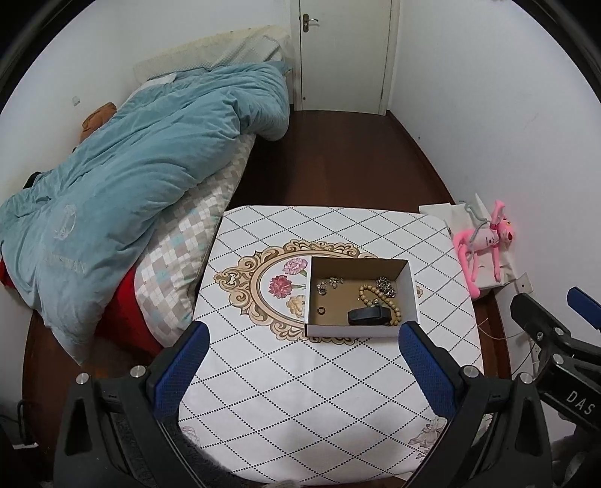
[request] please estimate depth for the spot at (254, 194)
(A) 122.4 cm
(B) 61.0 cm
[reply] A
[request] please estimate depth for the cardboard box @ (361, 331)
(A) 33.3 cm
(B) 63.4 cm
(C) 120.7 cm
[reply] A
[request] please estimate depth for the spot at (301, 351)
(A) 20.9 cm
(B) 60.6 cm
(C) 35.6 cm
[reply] C
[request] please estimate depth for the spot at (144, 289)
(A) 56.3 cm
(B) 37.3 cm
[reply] B
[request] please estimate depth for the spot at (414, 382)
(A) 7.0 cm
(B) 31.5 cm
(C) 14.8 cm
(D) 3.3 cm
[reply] B
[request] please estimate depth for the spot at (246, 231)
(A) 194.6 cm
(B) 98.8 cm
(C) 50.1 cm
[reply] C
